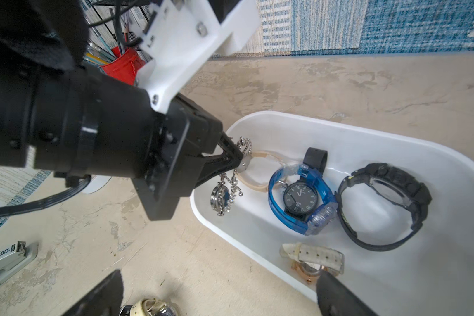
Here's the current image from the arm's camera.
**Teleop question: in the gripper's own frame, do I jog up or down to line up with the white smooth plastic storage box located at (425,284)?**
down

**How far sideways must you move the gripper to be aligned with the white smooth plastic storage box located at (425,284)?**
185 mm to the right

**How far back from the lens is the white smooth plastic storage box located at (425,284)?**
about 178 mm

